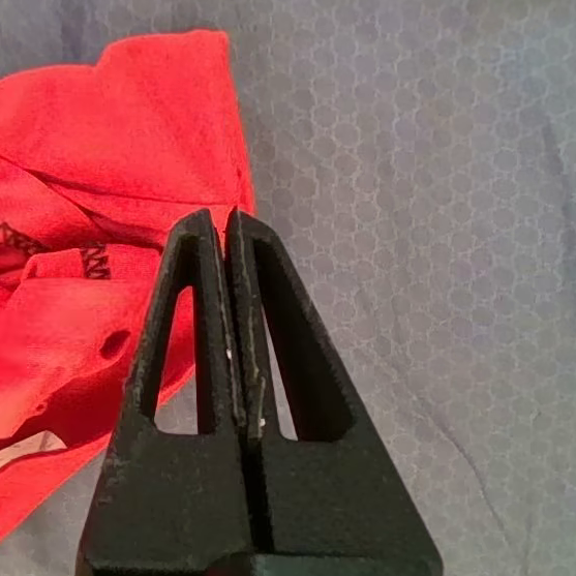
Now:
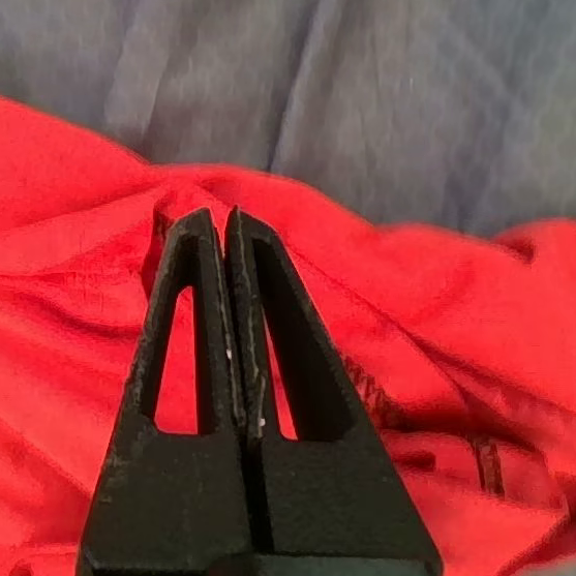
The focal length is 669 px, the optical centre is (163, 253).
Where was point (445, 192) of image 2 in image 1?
[62, 40]
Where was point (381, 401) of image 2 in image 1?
[9, 235]
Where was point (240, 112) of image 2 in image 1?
out of view
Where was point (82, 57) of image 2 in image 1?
out of view
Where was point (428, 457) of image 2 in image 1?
[38, 270]
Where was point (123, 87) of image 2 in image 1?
out of view
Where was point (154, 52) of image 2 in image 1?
out of view
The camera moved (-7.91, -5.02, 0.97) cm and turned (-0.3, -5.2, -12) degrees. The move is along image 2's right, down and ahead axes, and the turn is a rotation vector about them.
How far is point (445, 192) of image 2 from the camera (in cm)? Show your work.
Same point in image 1: (62, 40)
Lens distortion: small
Without the rotation = (62, 40) rotated by (0.3, 5.2, 12) degrees = (169, 28)
Parallax in x = 169 - 445 = -276 px
Pixels from centre = 169 - 163 = 6 px
Depth = (focal length × move right - pixels from centre × move ahead) / parallax = (669 × (-7.91) - 6 × 0.97) / (-276) = (-5291.79 - 5.82) / (-276) = -5297.61 / (-276) = 19.2 cm
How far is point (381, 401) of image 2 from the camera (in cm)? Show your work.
Same point in image 1: (9, 235)
Lens distortion: small
Without the rotation = (9, 235) rotated by (0.3, 5.2, 12) degrees = (79, 207)
Parallax in x = 79 - 381 = -302 px
Pixels from centre = 79 - 163 = -84 px
Depth = (focal length × move right - pixels from centre × move ahead) / parallax = (669 × (-7.91) - (-84) × 0.97) / (-302) = (-5291.79 - (-81.48)) / (-302) = -5210.31 / (-302) = 17.3 cm
